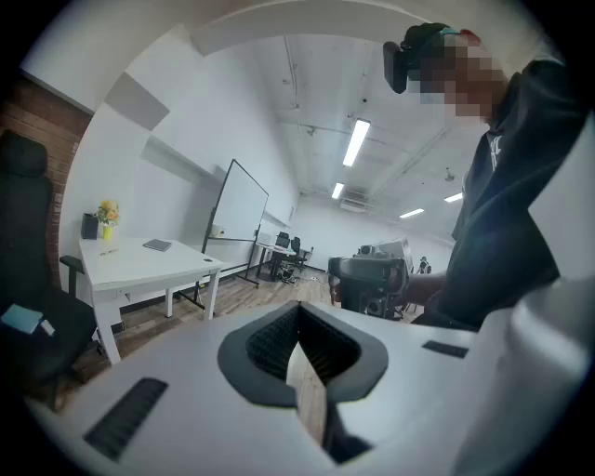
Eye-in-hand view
**Question:** Camera distance of the spot at pixel (196, 152)? In feet, please. Tell me briefly.
**Answer:** It's 3.3 ft away.

**Question:** Is the spot at pixel (255, 137) in front of the spot at pixel (385, 269), as seen from the camera? Yes or no?
**Answer:** no

**Question:** i need the depth for the spot at pixel (314, 260)
In feet, please. Tell me briefly.
**Answer:** Close to 18.0 ft.

**Question:** Now find how far the spot at pixel (370, 163) is from the spot at pixel (314, 260). In feet, please. Tell me briefly.
**Answer:** Estimated: 12.8 ft.

**Question:** The spot at pixel (370, 163) — depth? In feet, please. Tell me briefly.
**Answer:** 9.7 ft.

**Question:** Identify whichever of the spot at pixel (218, 236) and the spot at pixel (370, 139) lies farther from the camera. Tell me briefly.
**Answer:** Farther: the spot at pixel (370, 139)

